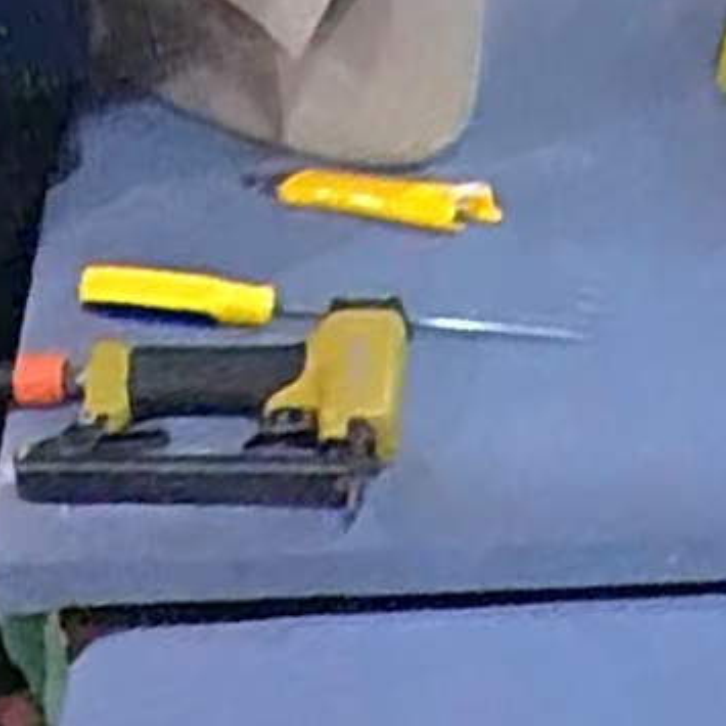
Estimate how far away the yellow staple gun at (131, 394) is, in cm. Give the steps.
Edges: (13, 401), (401, 401)
True size ≈ 20.4 cm
Apparent size = 401 − 13 = 388 px
Focal length ≈ 1630 px
Distance from the camera = focal length × true size / apparent size = 1630 × 20.4 / 388 = 85.7 cm
